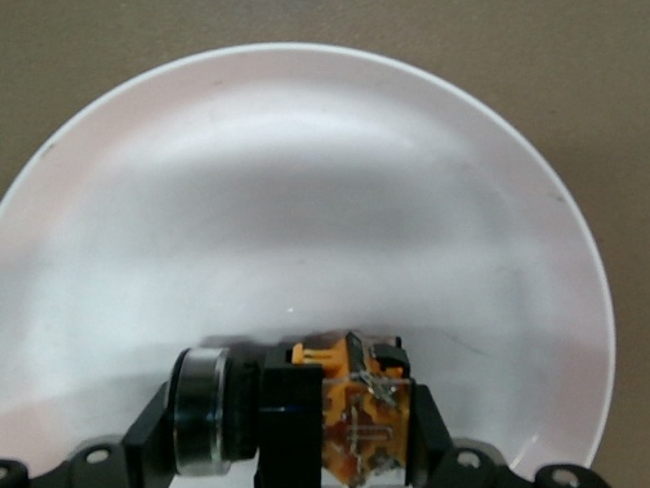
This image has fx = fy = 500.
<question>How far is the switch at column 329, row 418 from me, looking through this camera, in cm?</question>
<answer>13.2 centimetres</answer>
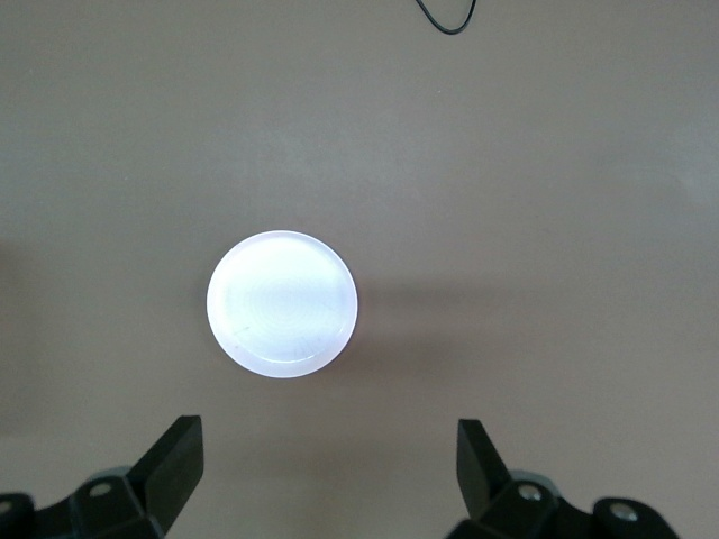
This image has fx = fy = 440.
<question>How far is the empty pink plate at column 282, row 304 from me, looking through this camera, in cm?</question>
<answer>54.9 centimetres</answer>
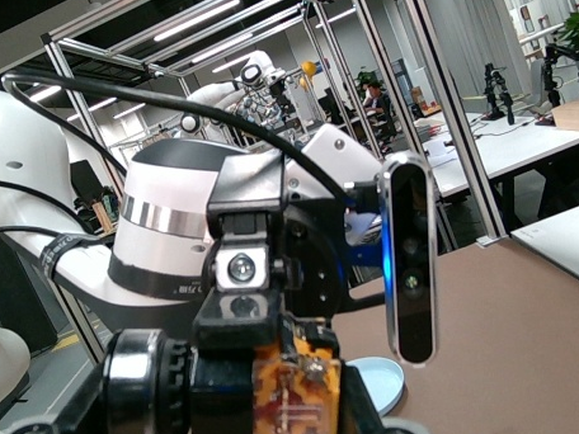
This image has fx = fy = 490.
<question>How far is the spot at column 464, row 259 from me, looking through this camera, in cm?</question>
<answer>129.9 centimetres</answer>
